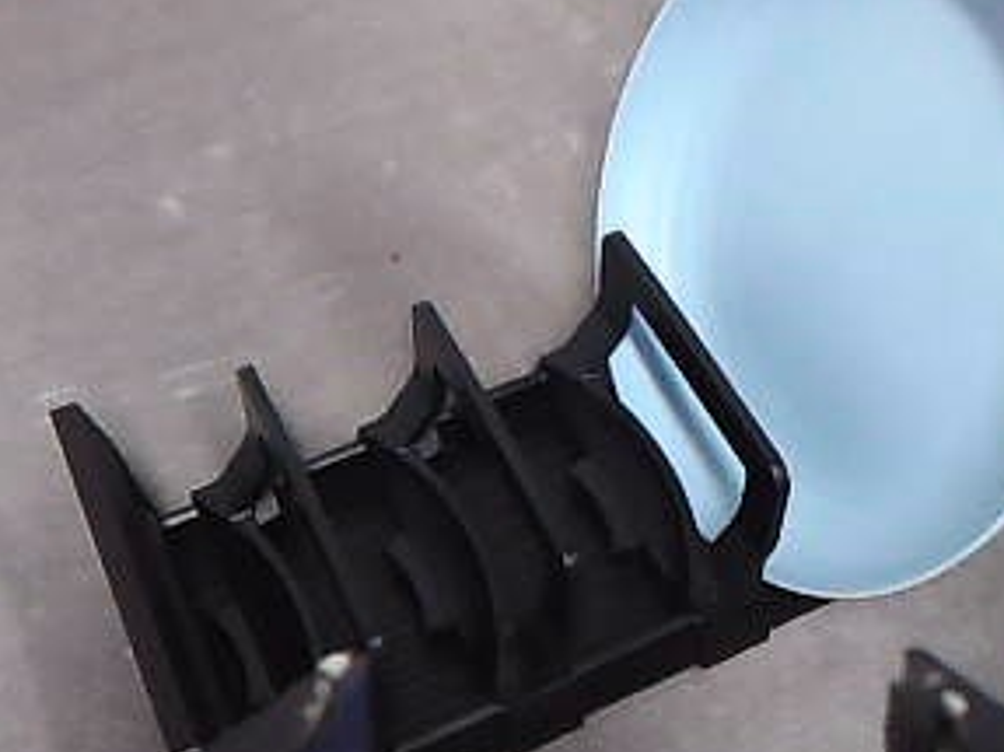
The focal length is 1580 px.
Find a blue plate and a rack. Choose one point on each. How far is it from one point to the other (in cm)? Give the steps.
Blue plate: pixel (865, 173), depth ≈ 46.8 cm
Rack: pixel (502, 540), depth ≈ 48.6 cm
Difference across the image ≈ 15.5 cm
Depth difference = 48.6 - 46.8 = 1.8 cm
Distance = √(difference across the image² + depth difference²) = √(15.5² + 1.8²) = 15.6 cm
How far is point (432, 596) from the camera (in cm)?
47.9
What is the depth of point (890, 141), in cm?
46.1
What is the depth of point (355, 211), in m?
0.603
